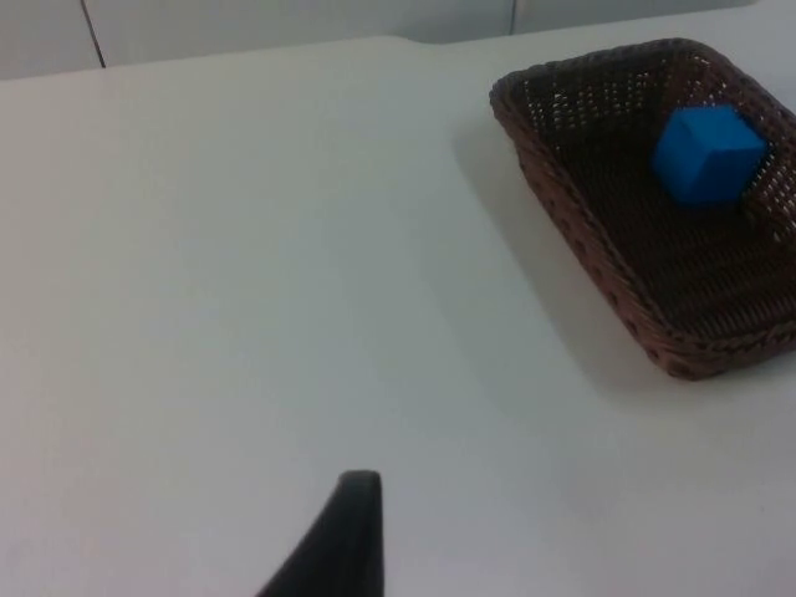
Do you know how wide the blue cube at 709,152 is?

7.2 centimetres.

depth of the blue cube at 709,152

52.8 centimetres.

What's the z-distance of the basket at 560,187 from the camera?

50.4 centimetres.

